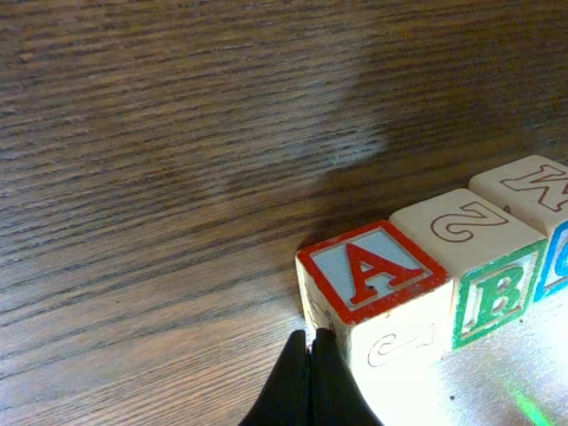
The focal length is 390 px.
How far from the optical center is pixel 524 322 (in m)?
0.180

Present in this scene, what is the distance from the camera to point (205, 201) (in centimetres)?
9.0

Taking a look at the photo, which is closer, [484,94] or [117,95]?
[117,95]

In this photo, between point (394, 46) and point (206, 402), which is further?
point (206, 402)

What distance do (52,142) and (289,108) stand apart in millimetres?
47

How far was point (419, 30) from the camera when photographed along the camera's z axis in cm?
8.8

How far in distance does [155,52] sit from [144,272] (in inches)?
1.95

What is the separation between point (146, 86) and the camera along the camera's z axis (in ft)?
0.245

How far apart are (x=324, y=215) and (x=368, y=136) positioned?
24 millimetres

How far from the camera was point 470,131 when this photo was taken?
0.108 metres

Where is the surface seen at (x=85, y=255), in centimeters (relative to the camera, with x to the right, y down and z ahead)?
(-4.3, 0.9, 8.7)

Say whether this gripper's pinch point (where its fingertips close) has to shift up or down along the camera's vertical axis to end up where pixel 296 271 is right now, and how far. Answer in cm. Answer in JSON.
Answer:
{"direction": "up", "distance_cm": 1.7}

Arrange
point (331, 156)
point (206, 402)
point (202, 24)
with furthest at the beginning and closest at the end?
point (206, 402), point (331, 156), point (202, 24)

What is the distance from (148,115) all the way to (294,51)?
3.2 centimetres

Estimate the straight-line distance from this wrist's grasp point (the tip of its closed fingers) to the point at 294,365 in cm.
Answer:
2.3

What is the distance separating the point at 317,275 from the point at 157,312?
0.138 ft

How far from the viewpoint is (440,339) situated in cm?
9.7

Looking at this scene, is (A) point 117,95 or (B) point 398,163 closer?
(A) point 117,95

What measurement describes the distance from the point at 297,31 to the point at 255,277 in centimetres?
6.2

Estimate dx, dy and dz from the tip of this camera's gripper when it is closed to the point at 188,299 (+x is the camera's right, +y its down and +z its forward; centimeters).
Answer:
(-3.1, -1.1, 0.7)

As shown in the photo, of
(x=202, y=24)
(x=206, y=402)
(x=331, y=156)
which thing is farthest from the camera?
(x=206, y=402)

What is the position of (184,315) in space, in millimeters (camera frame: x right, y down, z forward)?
(-26, 27, 104)

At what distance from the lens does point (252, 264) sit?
0.103 m

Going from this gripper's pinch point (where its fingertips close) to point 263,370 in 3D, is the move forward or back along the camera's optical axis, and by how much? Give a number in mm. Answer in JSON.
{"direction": "forward", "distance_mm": 31}

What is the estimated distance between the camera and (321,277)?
0.095 m

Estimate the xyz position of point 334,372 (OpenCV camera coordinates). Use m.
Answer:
(0.009, 0.029, 0.070)

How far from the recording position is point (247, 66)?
0.079 m
